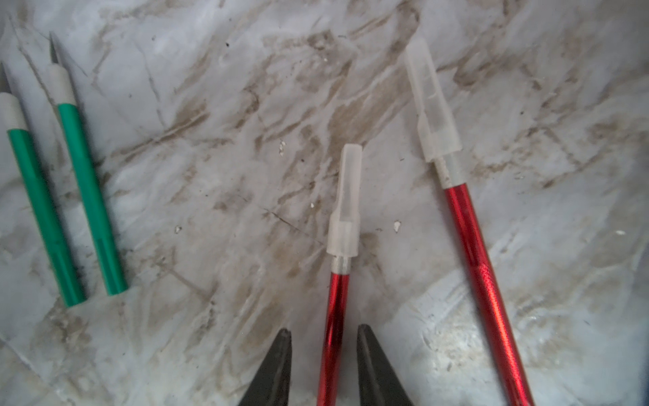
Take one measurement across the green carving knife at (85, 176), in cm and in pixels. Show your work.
Real size ≈ 12.6 cm
Opposite edges: (50, 47), (118, 293)
Size in pixels = sqrt((118 - 50)^2 + (293 - 47)^2) = 255 px
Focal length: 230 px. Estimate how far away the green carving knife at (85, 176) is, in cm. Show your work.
Depth = focal length * real size / size in pixels = 230 * 12.6 / 255 = 11.4 cm
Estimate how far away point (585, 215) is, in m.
0.082
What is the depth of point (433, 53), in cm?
8.9
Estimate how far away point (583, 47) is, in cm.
8.1
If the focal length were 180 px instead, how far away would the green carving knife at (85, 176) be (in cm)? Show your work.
Depth = focal length * real size / size in pixels = 180 * 12.6 / 255 = 8.9 cm
